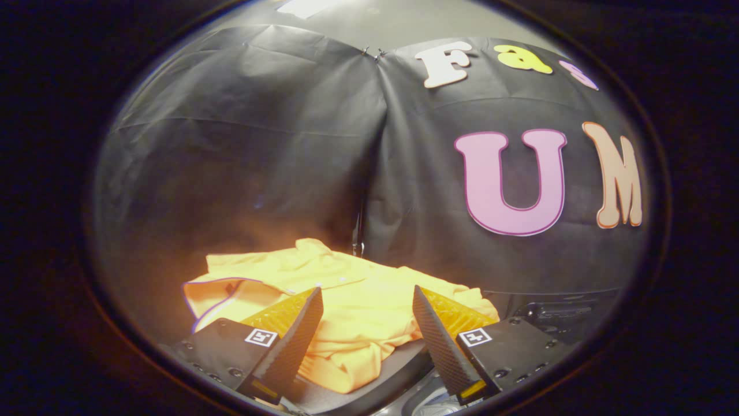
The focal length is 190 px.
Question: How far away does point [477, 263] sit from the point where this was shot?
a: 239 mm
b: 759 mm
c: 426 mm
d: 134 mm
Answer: c: 426 mm

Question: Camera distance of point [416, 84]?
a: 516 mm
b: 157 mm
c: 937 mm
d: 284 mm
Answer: a: 516 mm

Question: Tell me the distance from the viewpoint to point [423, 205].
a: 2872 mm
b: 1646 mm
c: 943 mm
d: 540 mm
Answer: d: 540 mm

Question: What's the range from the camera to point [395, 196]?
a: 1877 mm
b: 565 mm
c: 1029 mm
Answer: b: 565 mm

